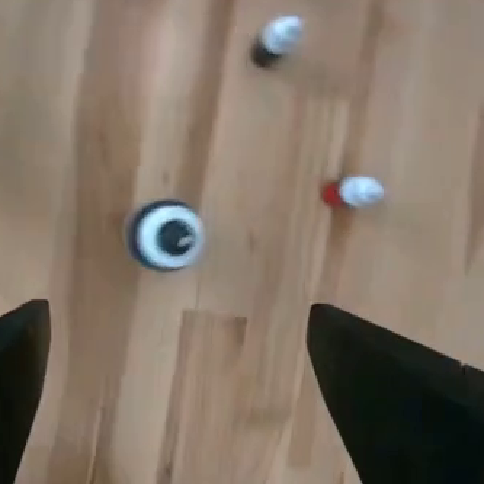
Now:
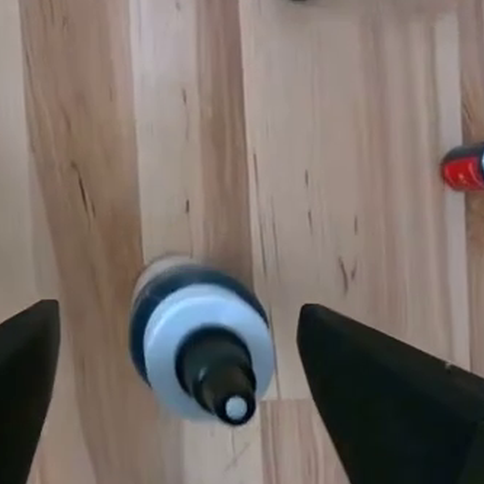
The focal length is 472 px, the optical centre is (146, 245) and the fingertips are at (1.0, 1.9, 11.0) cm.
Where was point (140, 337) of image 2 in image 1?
[129, 239]
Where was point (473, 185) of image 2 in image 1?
[335, 203]
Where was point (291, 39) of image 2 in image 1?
[251, 92]
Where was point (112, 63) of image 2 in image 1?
[138, 82]
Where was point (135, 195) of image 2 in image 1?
[135, 166]
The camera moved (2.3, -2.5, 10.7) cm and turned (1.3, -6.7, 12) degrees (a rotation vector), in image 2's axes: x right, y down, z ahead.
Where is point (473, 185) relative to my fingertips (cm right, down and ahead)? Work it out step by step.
Match in image 1: (335, 203)
Lens distortion: small
Without the rotation = (335, 203) rotated by (-1.3, 6.7, -12) degrees = (389, 165)
Disparity in x = 389 - 473 = -84 px
Pixels from centre = 389 - 146 = 243 px
Depth = (focal length × move right - pixels from centre × move ahead) / disparity = (472 × 2.3 - 243 × 10.7) / (-84) = (1085.6 - 2600.1) / (-84) = -1514.5 / (-84) = 18.0 cm
Right of the camera = (x - centre x) × depth / focal length = (473 - 146) × 18.0 / 472 = 12.5 cm
Down from the camera = (y - centre y) × depth / focal length = (185 - 245) × 18.0 / 472 = -2.3 cm
Offset = (right, down, depth) - fingertips = (12.5, -2.3, 18.0) - (1.0, 1.9, 11.0) = (11.5, -4.2, 7.0) cm
Between the fingers? no
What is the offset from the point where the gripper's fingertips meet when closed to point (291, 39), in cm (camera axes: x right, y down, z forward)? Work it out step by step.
Match in image 1: (251, 92)
Lens distortion: small
Without the rotation = (251, 92) rotated by (-1.3, 6.7, -12) degrees = (275, 75)
Disparity in y = 75 - 39 = 36 px
Pixels from centre = 75 - 245 = -170 px
Depth = (focal length × move down - pixels from centre × move ahead) / disparity = (472 × (-2.5) - (-170) × 10.7) / 36 = (-1180 - (-1819)) / 36 = 639 / 36 = 17.8 cm
Right of the camera = (x - centre x) × depth / focal length = (291 - 146) × 17.8 / 472 = 5.5 cm
Down from the camera = (y - centre y) × depth / focal length = (39 - 245) × 17.8 / 472 = -7.8 cm
Offset = (right, down, depth) - fingertips = (5.5, -7.8, 17.8) - (1.0, 1.9, 11.0) = (4.5, -9.7, 6.8) cm
Between the fingers? no
